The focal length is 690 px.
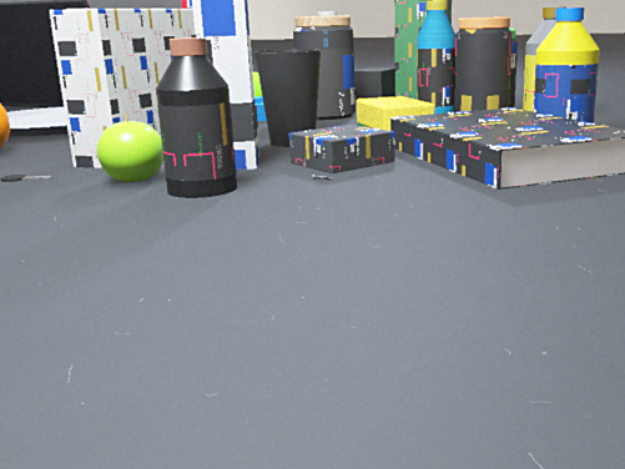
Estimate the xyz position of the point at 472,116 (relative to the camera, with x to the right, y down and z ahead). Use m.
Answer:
(0.178, -0.131, 0.762)

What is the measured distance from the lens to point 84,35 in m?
0.697

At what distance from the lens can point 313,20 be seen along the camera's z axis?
0.985 metres

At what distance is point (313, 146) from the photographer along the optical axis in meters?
0.681

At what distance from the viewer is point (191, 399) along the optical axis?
0.903 ft

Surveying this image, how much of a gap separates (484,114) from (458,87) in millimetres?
202

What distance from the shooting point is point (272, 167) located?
70.5cm

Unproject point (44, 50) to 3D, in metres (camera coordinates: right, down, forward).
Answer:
(-0.459, -0.315, 1.226)

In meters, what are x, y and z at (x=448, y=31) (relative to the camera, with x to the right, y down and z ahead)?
(0.194, -0.289, 0.982)

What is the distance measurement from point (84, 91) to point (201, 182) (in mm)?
210

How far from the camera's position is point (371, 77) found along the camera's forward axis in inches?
49.34

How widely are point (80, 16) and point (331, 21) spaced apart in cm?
39.6

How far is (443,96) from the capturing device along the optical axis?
100.2 cm

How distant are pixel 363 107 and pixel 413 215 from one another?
42.1 centimetres

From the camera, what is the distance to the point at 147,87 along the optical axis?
0.765 m

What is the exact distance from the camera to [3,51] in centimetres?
126.5
